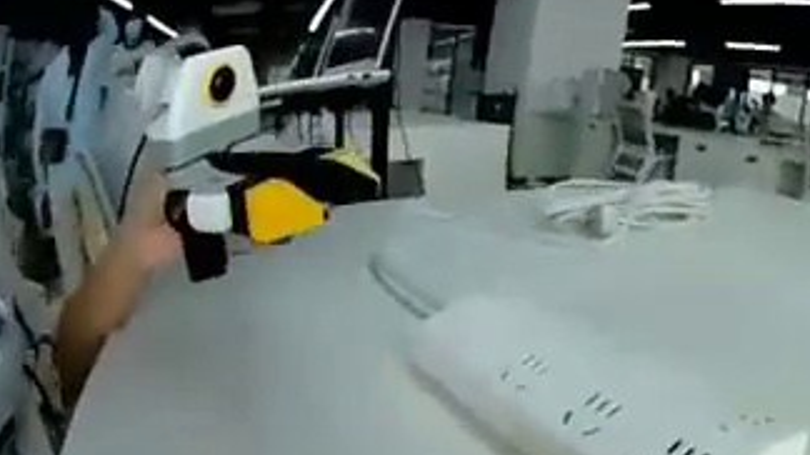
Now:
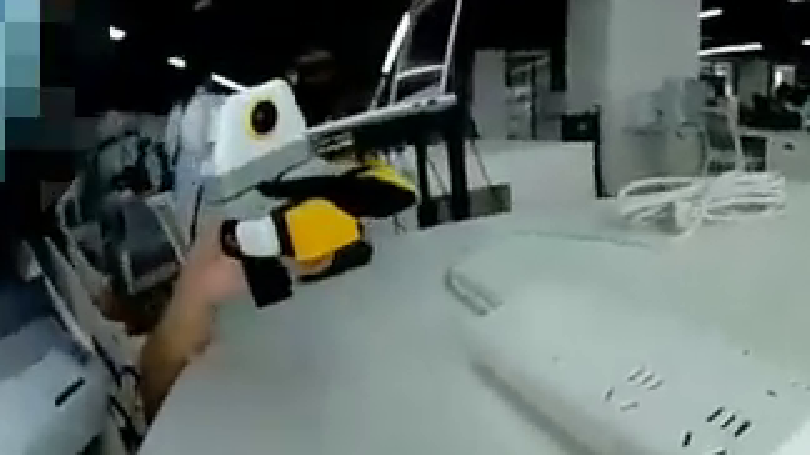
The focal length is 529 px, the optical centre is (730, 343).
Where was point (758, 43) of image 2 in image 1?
[681, 41]
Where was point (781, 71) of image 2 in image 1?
[699, 70]
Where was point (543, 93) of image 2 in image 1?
[462, 68]
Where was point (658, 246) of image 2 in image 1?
[582, 249]
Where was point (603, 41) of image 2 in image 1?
[530, 23]
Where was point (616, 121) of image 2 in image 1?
[531, 104]
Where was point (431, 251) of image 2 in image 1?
[354, 233]
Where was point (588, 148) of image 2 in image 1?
[504, 131]
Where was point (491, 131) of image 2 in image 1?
[406, 101]
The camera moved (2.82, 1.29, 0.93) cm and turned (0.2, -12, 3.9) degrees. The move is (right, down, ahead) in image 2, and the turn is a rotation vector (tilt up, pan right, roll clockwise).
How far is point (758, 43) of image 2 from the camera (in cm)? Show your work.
Same point in image 1: (681, 41)
Lens distortion: too large to triangulate
Depth by eye ≈ 507.9 cm
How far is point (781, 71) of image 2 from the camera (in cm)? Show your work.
Same point in image 1: (699, 70)
Lens distortion: too large to triangulate
Depth by eye ≈ 511.9 cm
